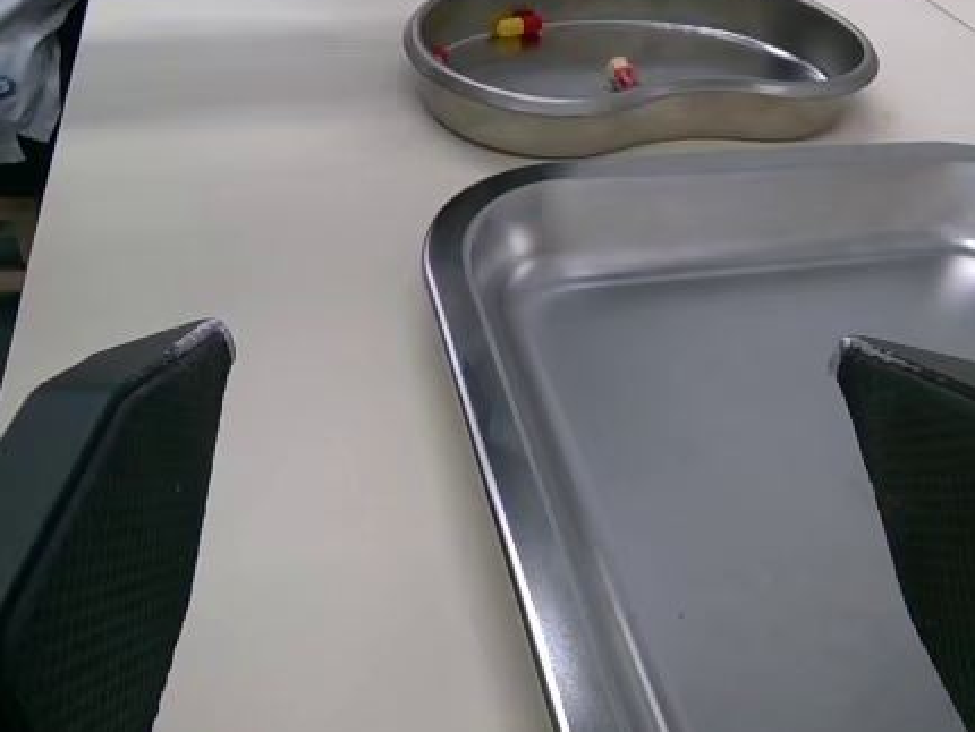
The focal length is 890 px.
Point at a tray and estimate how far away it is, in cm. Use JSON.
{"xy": [738, 60], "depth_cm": 37.6}
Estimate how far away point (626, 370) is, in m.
0.229
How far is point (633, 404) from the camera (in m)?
0.220
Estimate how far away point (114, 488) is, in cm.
6.6
